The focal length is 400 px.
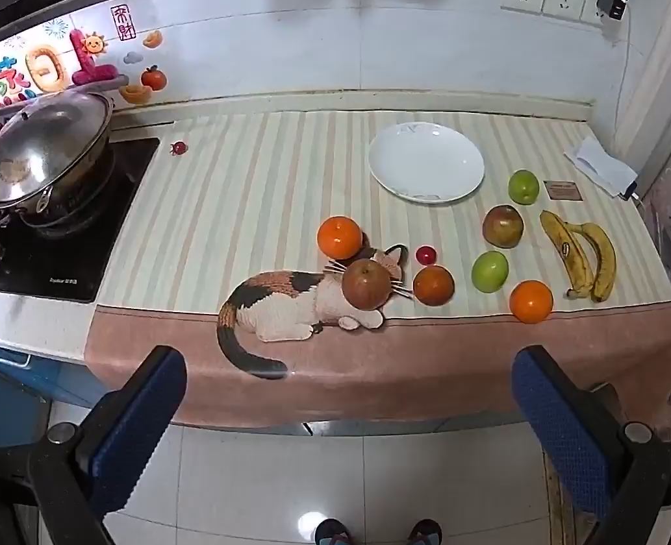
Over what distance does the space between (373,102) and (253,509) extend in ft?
3.853

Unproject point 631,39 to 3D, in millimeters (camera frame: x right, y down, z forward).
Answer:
(628, -472, 556)

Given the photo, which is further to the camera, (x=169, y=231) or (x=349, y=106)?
(x=349, y=106)

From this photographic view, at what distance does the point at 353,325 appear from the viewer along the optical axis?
533 mm

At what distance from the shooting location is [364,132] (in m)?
0.746

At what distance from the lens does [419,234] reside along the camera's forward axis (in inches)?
24.00

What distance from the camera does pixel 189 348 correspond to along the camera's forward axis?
0.521 metres

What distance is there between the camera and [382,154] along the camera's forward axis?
2.242ft

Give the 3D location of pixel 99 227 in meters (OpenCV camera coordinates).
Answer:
(-0.438, -0.074, 0.644)

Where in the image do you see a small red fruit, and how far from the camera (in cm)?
(427, 254), 57.2 cm

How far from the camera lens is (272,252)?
23.82 inches

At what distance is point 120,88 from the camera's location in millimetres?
733

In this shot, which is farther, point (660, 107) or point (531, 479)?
point (531, 479)

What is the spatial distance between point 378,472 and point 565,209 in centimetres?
92.0

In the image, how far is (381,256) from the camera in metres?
0.591

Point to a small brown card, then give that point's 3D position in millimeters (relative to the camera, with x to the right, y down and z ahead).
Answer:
(564, 191), at (430, -144, 649)

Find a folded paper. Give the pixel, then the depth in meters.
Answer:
(601, 164), 0.654 meters

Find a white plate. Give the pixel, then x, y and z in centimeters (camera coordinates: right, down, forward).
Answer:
(425, 171), at (15.9, -17.7, 67.5)

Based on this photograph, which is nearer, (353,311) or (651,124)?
(353,311)

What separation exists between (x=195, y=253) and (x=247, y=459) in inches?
32.44

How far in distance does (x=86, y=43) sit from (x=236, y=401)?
2.529 ft
